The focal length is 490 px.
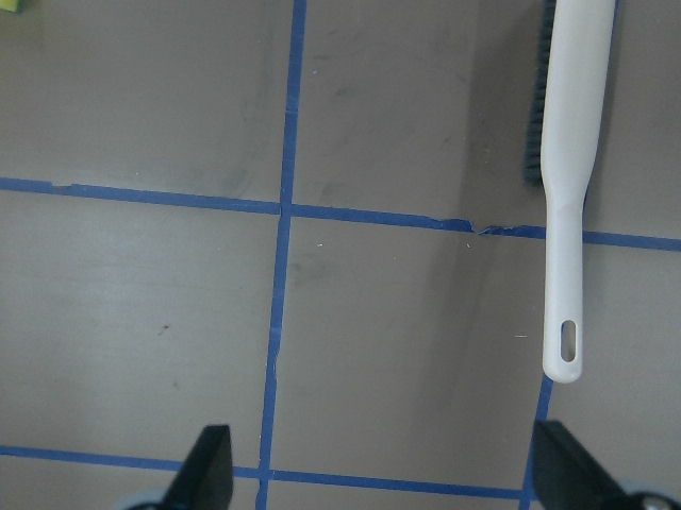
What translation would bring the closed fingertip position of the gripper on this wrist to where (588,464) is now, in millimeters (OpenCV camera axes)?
(48, -9, -42)

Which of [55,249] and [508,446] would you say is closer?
[55,249]

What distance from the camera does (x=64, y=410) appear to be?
433 mm

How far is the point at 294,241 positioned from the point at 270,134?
0.289ft

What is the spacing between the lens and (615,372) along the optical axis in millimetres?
424

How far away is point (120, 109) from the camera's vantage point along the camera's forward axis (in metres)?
0.39

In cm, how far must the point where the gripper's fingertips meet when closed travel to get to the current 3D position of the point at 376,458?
30.7

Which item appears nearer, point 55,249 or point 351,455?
point 55,249

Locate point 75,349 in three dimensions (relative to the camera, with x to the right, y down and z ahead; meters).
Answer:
(-0.234, 0.084, 0.423)

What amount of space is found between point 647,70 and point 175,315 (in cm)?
42.8

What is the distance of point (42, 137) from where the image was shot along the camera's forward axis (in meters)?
0.39

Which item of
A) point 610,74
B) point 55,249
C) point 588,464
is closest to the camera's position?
point 588,464

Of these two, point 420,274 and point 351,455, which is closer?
point 420,274

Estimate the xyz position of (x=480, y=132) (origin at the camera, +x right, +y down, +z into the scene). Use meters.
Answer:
(0.106, -0.095, 0.390)

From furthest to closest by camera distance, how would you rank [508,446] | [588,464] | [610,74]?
[508,446] > [610,74] > [588,464]

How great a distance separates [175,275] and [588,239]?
344 millimetres

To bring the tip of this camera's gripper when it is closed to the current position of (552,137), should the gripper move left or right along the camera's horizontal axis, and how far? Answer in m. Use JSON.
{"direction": "right", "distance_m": 0.132}

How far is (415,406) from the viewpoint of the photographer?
43.1cm

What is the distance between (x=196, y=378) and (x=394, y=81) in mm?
299

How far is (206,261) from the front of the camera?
40.9 cm

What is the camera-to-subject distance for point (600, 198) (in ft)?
1.30

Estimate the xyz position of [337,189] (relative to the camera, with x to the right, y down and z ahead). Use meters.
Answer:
(-0.007, -0.050, 0.398)

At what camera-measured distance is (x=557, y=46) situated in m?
0.33

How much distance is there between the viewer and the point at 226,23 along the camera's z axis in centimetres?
37.6

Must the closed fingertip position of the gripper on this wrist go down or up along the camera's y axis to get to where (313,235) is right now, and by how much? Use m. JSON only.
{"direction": "up", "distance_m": 0.074}

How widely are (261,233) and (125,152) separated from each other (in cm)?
12.6

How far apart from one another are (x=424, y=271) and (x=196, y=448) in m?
0.30
